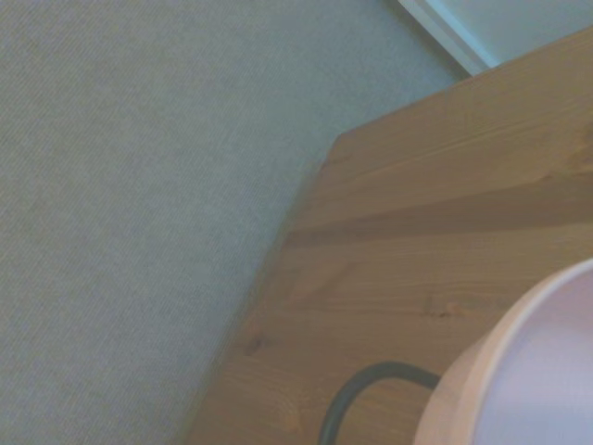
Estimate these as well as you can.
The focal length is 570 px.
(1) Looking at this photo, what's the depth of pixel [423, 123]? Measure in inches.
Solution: approximately 19.8 in
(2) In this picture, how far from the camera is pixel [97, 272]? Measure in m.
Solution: approximately 0.577 m
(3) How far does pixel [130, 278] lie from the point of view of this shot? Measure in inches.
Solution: approximately 23.3 in
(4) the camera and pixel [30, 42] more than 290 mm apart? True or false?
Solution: true
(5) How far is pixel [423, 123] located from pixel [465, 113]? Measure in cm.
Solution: approximately 5.2 cm
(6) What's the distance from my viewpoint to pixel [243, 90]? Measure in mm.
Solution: approximately 674 mm
